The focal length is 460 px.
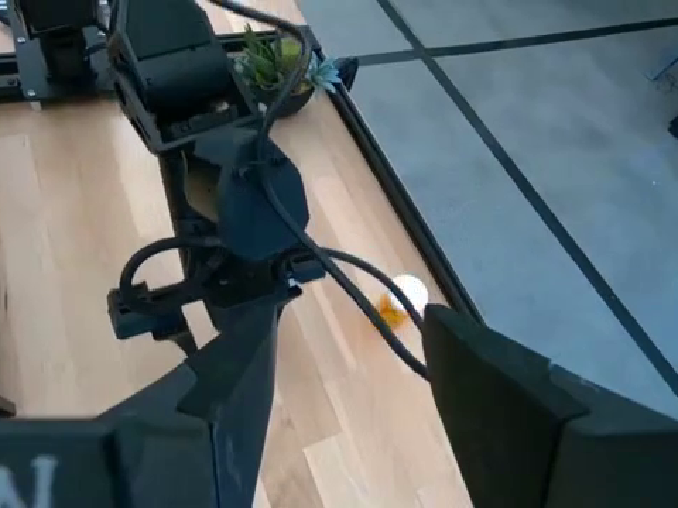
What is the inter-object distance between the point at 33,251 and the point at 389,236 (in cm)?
43.4

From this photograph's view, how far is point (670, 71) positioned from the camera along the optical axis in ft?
10.07

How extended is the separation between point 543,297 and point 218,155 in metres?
1.80

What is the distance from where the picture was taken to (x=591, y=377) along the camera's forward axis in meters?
1.71

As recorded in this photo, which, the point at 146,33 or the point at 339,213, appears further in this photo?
the point at 339,213

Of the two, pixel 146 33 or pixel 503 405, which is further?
pixel 146 33

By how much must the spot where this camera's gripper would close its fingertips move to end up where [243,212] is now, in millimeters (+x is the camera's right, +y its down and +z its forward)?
(-58, -42, 154)

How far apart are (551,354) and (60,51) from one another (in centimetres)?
173.6

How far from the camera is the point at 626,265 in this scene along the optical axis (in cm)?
206.0

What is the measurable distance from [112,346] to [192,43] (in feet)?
1.04

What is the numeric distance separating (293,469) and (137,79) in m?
0.37

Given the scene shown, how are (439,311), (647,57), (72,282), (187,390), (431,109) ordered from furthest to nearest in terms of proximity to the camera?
1. (647,57)
2. (431,109)
3. (72,282)
4. (439,311)
5. (187,390)

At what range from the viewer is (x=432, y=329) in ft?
0.33

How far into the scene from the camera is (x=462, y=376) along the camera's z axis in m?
0.09

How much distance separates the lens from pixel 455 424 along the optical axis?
0.09m

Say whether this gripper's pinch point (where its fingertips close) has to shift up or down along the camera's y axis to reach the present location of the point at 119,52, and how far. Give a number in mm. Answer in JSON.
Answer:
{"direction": "up", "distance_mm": 149}

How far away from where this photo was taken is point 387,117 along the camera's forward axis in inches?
83.42

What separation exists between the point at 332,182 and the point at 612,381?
158.1 centimetres

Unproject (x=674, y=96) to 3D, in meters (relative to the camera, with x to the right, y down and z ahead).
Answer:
(2.048, -0.967, 2.923)

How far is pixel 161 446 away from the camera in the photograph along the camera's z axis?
48 millimetres

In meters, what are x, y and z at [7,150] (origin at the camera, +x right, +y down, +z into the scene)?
(-0.414, -0.130, 0.528)

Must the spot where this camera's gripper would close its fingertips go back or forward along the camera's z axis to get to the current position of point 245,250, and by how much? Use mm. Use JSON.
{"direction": "forward", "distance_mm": 162}

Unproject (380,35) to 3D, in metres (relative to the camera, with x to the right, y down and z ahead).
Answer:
(0.221, -1.186, 2.469)

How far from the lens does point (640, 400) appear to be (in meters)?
1.72

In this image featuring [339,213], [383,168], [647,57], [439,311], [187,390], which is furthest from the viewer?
[647,57]

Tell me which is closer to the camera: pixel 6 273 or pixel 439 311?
pixel 439 311

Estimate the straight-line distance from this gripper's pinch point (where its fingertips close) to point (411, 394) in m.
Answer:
0.44
